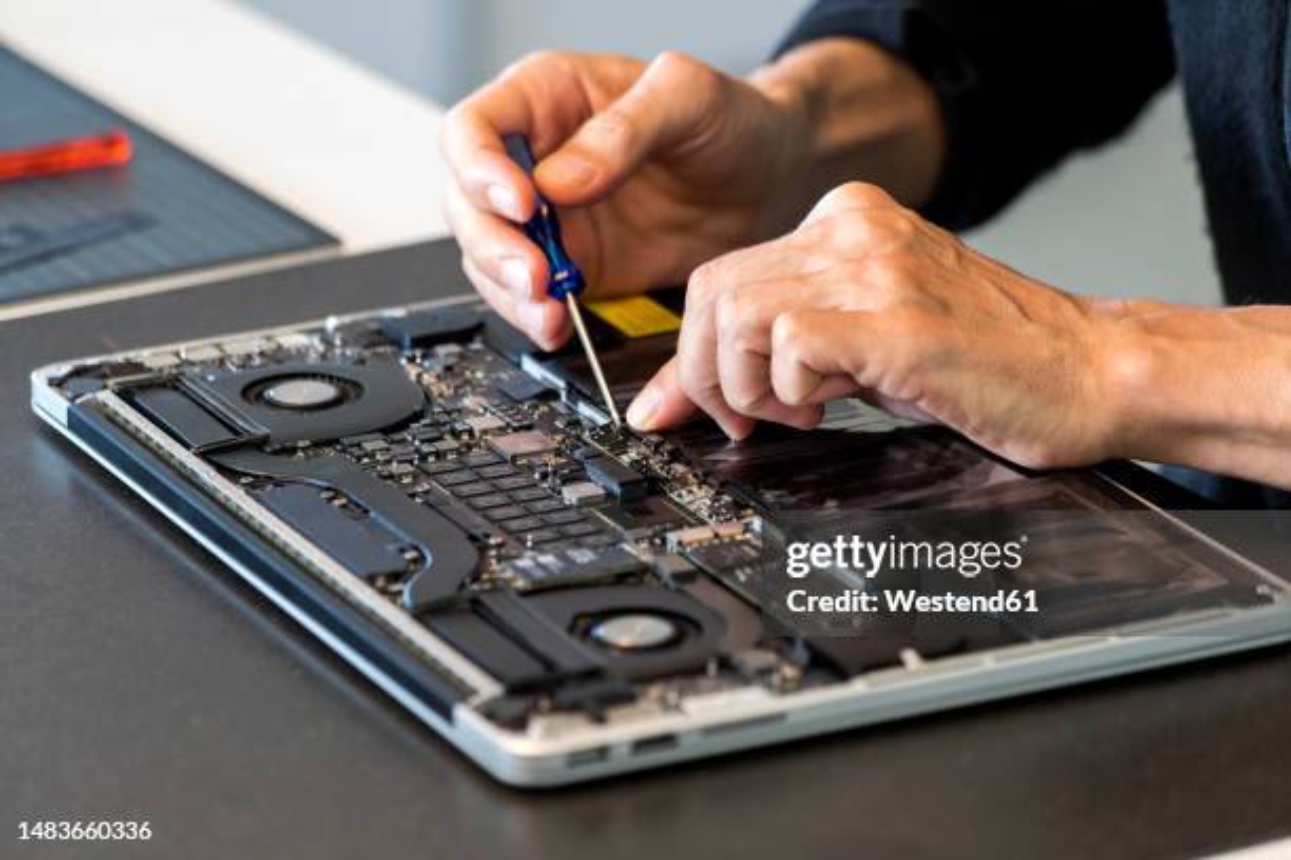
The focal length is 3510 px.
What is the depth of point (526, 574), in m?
0.887
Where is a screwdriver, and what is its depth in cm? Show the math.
Pixel: (560, 266)
Endpoints: (513, 135), (617, 426)
Size in the image = sqrt((617 - 513)^2 + (426 - 135)^2) = 309 px
Real size: about 9.5 cm
Depth = focal length * real size / size in the image = 3510 * 9.5 / 309 = 107.9 cm
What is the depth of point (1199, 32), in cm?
117.9
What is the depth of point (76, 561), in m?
0.937
